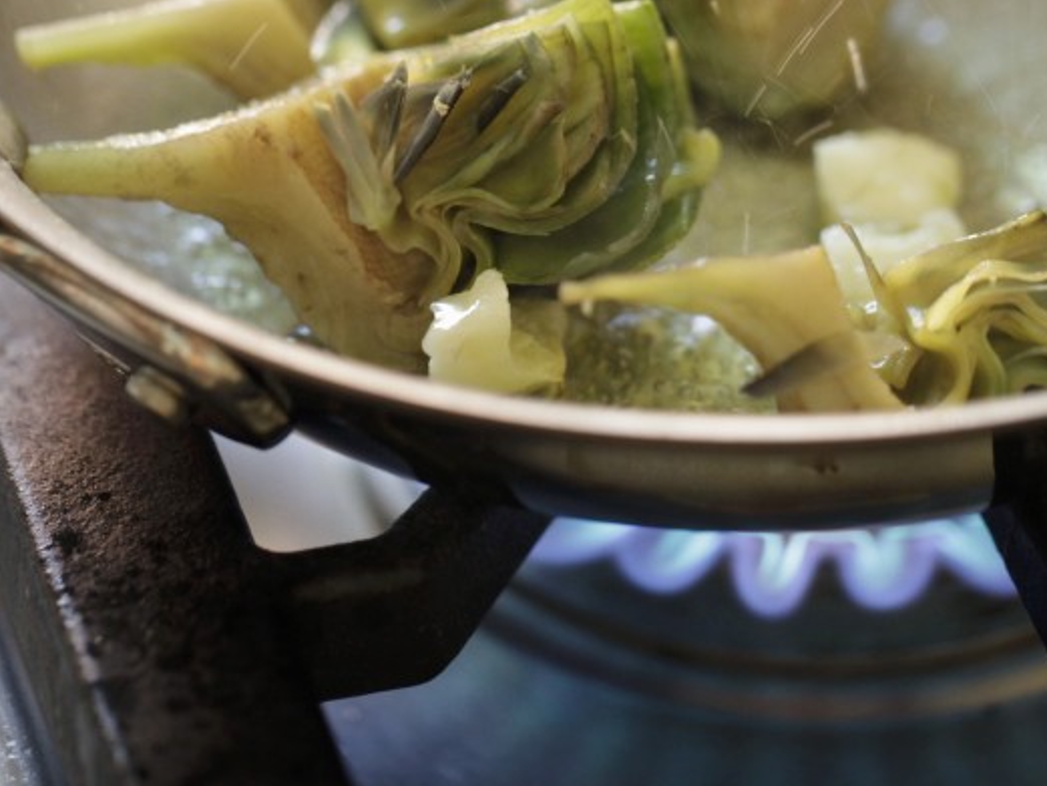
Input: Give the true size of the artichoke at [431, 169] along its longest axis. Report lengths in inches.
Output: It's about 3.3 inches long.
